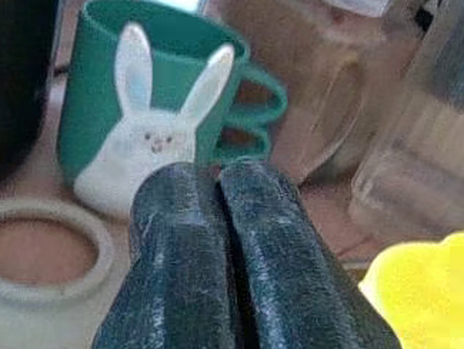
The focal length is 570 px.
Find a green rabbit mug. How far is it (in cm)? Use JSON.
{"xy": [157, 72], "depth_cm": 23.8}
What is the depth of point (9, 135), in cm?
26.3
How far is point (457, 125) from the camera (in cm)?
30.9
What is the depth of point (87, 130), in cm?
26.2
